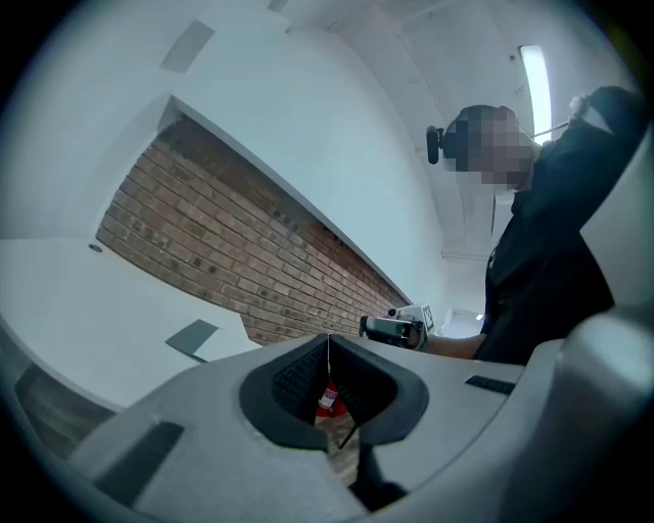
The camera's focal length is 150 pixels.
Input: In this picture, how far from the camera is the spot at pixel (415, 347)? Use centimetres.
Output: Looks like 25.4 cm.
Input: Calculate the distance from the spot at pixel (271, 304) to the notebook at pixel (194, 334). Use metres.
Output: Close to 0.498 m.
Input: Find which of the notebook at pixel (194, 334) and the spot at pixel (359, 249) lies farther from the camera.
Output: The more distant is the spot at pixel (359, 249).
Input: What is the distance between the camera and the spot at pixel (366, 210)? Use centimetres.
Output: Close to 105.8 cm.
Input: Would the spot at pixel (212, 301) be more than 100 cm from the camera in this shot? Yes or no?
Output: no
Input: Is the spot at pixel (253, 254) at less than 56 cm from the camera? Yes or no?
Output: no
